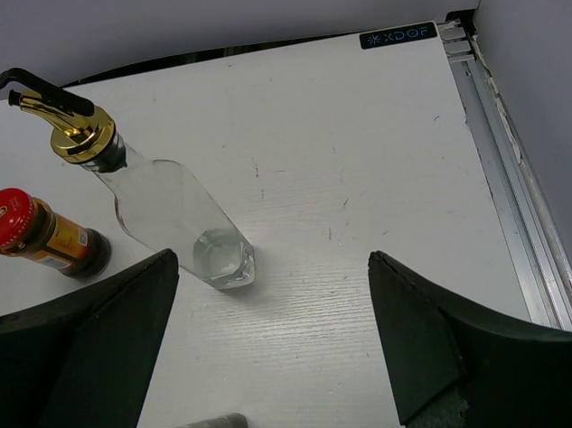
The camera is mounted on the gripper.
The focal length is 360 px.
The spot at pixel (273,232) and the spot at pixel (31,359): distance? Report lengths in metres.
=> That's roughly 0.372 metres.
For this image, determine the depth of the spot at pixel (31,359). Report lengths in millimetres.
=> Its depth is about 64 millimetres.
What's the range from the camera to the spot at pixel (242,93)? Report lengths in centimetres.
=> 54.1 centimetres.
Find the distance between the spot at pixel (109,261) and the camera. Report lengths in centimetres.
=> Depth: 46.2 centimetres.
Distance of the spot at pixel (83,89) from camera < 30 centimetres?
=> no
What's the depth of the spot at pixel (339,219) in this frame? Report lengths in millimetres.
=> Its depth is about 425 millimetres.
